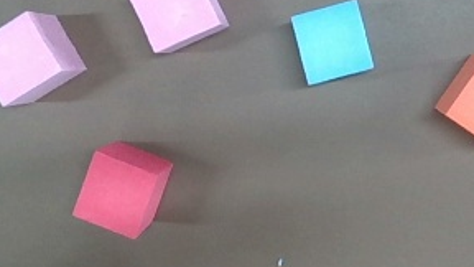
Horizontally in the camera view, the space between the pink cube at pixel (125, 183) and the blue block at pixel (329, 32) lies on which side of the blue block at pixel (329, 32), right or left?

Left

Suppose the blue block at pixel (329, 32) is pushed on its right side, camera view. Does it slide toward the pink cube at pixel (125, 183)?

Yes

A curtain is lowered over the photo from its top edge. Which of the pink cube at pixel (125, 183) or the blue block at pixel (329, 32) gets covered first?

The blue block

